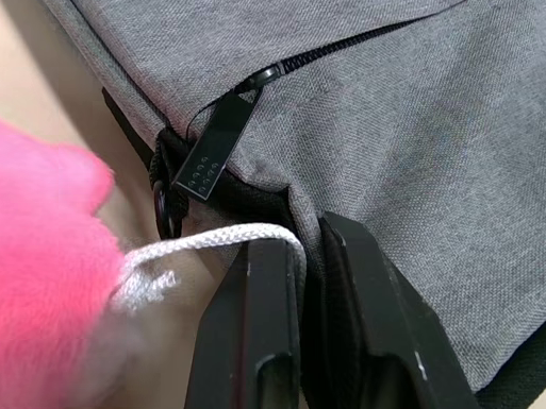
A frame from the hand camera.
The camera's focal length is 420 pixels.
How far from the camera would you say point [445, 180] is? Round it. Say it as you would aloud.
eleven centimetres
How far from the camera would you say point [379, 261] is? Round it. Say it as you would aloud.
seven centimetres
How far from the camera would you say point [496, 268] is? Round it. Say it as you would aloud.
ten centimetres
